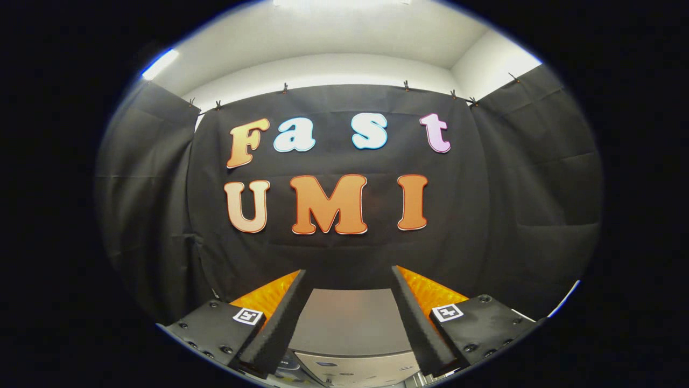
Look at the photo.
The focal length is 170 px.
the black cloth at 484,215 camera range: 838 millimeters
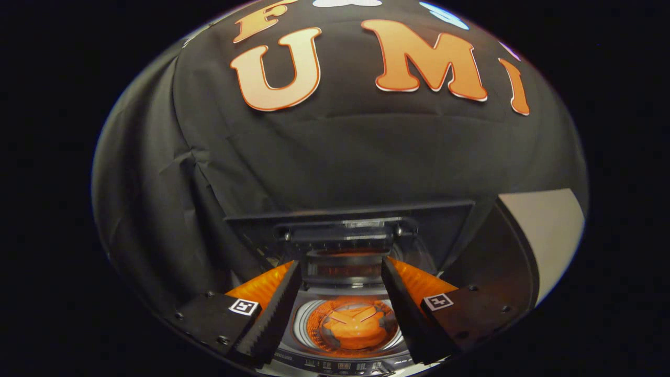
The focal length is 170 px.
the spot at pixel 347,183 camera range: 576 millimeters
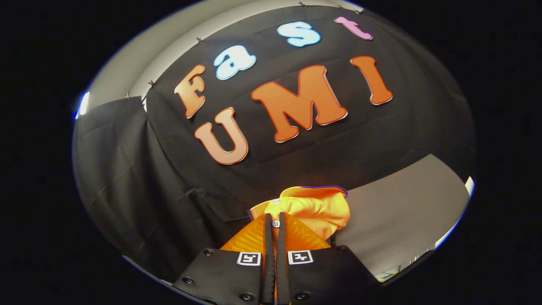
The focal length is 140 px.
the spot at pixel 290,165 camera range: 720 millimeters
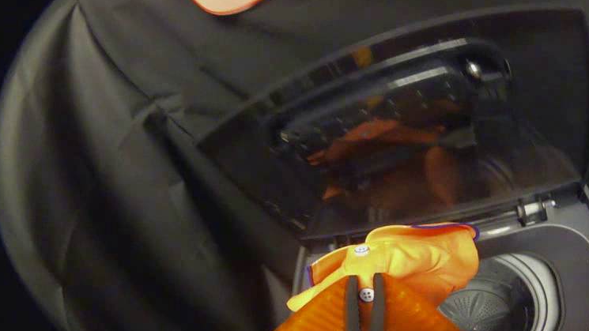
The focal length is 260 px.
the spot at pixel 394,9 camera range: 371 millimeters
